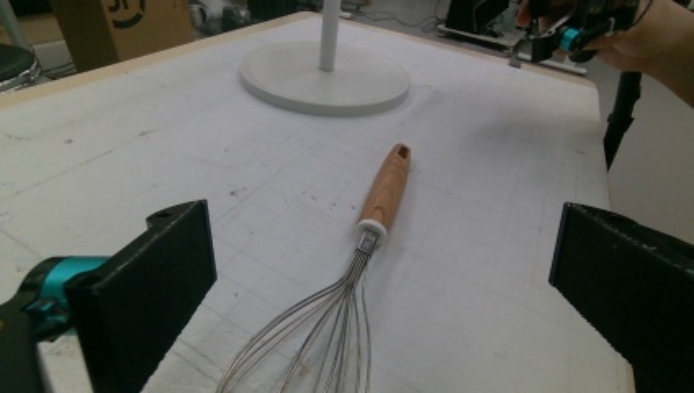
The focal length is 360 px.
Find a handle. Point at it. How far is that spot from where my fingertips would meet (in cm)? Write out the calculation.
Where the fingertips would meet: at (377, 220), depth ≈ 11.4 cm
Handle: at (382, 203), depth ≈ 23.6 cm
Ahead = object depth − fingertip depth = 23.6 − 11.4 = 12.2 cm
Right of the fingertips ≈ 1.4 cm
Down from the fingertips ≈ -0.3 cm
Straight-line distance = √(ahead² + right² + down²) = √(12.2² + 1.4² + (-0.3)²) = 12.3 cm
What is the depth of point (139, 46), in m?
1.59
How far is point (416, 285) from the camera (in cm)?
21.5
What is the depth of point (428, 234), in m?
0.25
